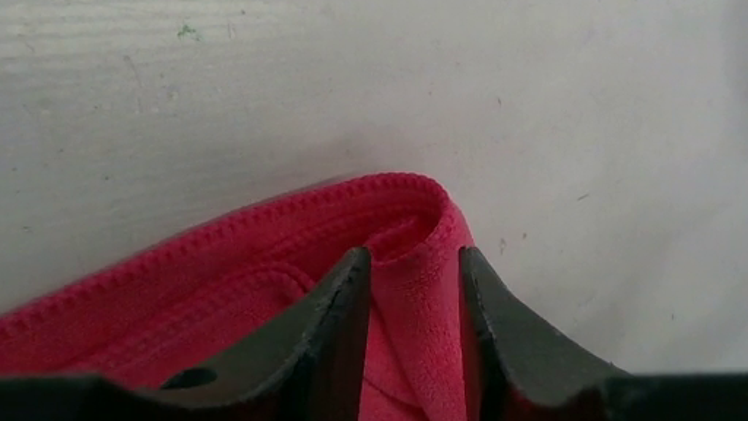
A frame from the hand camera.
Q: Sideways distance, fingertips to the red towel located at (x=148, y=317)? A rough figure will do.
A: 75 mm left
